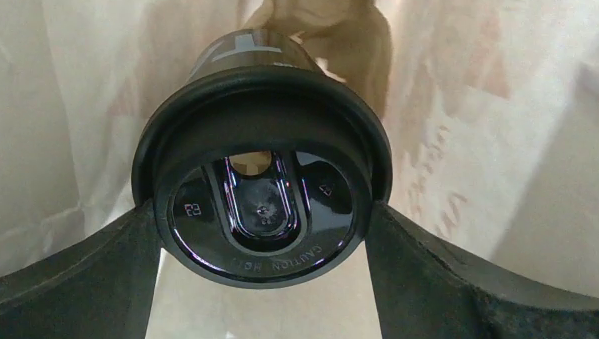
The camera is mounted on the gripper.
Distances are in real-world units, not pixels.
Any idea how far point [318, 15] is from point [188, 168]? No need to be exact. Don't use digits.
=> Five inches
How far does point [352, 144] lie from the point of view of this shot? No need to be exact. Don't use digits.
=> Five inches
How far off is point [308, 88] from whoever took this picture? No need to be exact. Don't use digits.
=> Five inches
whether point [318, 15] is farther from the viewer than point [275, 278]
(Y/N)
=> Y
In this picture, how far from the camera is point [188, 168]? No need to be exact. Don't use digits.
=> Five inches
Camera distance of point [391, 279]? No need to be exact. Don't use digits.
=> Five inches
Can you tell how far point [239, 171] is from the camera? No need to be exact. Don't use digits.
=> Five inches
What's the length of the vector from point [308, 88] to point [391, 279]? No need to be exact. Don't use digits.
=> Two inches
